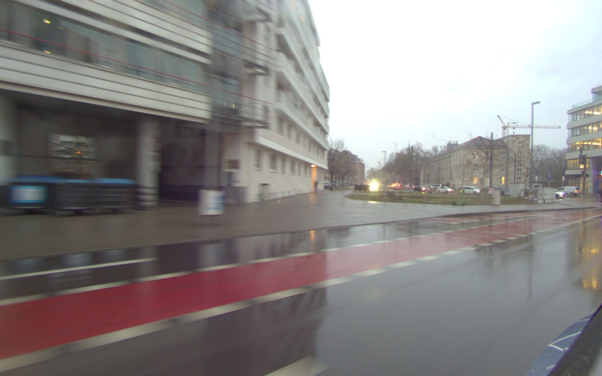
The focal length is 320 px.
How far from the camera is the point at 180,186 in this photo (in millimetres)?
21705

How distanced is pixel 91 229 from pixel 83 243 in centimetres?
199

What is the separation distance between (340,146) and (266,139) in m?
53.8

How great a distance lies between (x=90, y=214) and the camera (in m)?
12.4

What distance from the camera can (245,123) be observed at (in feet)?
67.8

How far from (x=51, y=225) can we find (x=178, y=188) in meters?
11.9

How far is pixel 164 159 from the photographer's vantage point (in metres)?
22.1

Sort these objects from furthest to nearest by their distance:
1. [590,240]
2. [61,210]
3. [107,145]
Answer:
[107,145] → [61,210] → [590,240]

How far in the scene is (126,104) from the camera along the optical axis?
45.6 ft

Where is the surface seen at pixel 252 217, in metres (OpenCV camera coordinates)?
(-2.04, 1.20, 13.68)

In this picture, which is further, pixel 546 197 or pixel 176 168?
pixel 546 197

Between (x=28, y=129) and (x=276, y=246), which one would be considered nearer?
(x=28, y=129)

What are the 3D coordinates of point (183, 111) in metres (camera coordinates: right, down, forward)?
(-5.77, -3.61, 15.79)

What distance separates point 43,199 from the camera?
39.7 ft

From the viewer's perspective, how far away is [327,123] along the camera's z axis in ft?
172

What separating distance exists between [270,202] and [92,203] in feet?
34.3

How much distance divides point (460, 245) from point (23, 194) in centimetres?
1467

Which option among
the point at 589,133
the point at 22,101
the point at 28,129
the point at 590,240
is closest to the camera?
the point at 590,240

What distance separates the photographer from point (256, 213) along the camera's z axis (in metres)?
15.1

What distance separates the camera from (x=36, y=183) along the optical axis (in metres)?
11.9

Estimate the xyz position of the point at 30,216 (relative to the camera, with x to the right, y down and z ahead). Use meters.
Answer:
(-9.73, 0.97, 11.59)

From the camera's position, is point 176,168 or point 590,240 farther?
point 176,168

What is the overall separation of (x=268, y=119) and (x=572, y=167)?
91.7 metres
